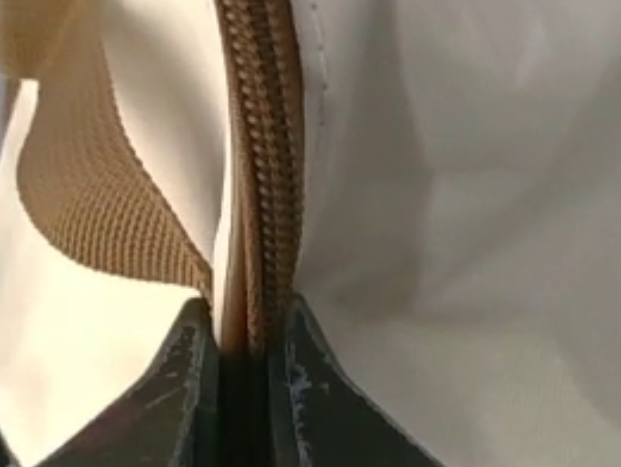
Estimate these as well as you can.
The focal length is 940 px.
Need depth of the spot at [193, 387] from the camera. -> about 10.2cm
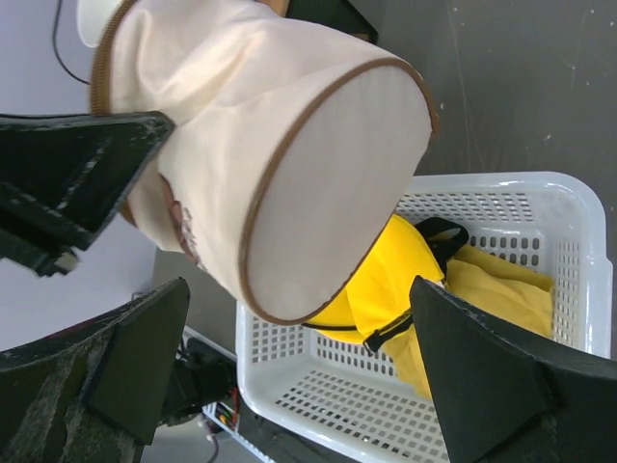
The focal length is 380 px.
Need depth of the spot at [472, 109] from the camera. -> about 40.4cm
